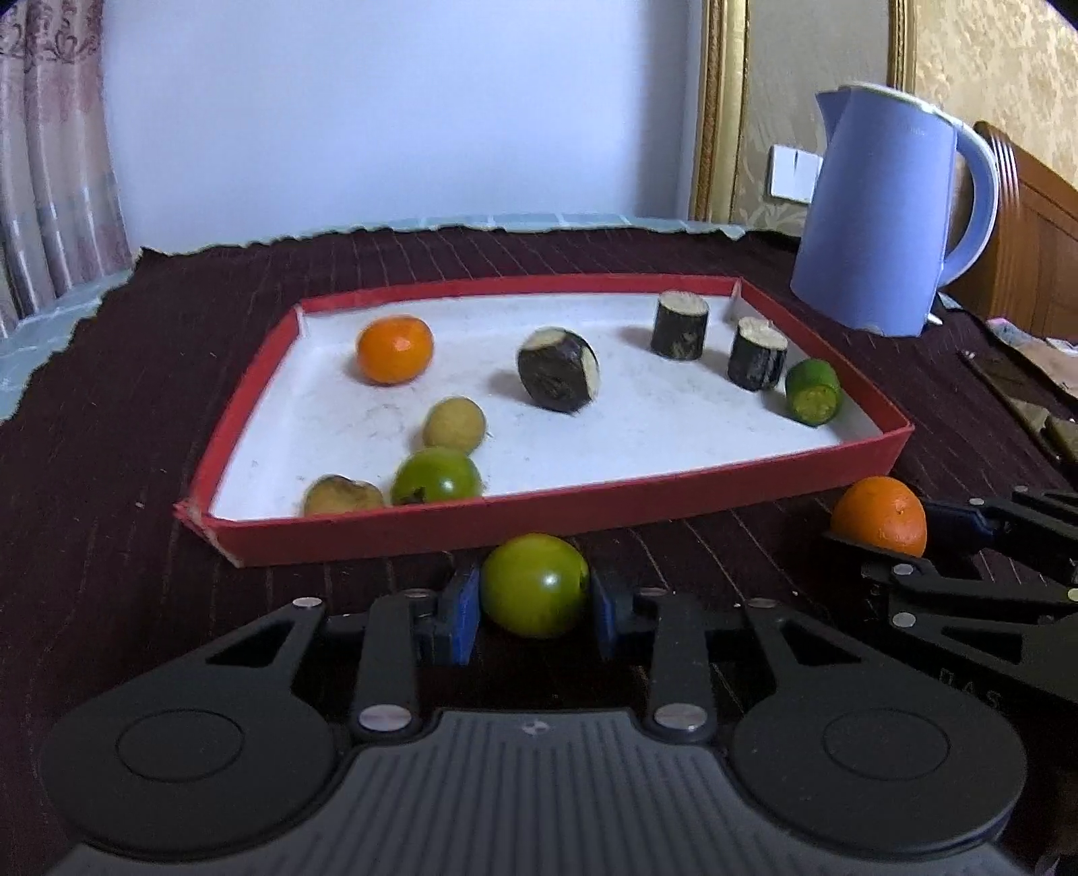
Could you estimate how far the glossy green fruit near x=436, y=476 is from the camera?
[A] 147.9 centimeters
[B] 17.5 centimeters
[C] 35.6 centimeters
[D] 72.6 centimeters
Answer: B
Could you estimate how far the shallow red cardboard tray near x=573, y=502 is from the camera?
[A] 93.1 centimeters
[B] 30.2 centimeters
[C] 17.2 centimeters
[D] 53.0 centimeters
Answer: C
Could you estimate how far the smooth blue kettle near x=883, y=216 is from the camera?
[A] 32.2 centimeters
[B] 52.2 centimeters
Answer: A
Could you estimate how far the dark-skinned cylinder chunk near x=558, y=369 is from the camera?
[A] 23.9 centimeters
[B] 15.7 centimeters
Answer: A
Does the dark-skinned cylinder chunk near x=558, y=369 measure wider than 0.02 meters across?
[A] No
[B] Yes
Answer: B
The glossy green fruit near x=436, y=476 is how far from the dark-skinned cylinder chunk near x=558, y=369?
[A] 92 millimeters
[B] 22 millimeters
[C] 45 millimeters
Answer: A
